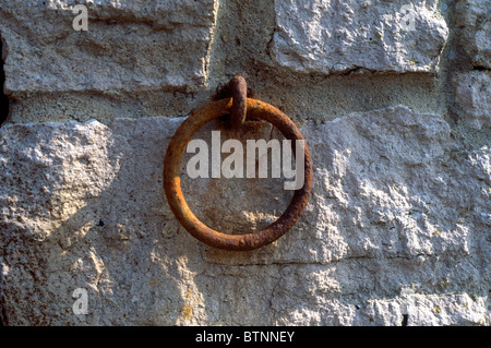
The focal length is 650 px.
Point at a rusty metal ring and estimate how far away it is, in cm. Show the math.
Pixel: (176, 180)
Endpoints: (205, 105), (258, 247)
Size in the image = √((258 - 205)² + (247 - 105)²) = 152 px
Real size ≈ 11.9 cm
Distance = focal length · real size / size in the image = 650 · 11.9 / 152 = 50.9 cm
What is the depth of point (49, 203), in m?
0.51
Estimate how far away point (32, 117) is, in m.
0.52
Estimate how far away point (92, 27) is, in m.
0.52
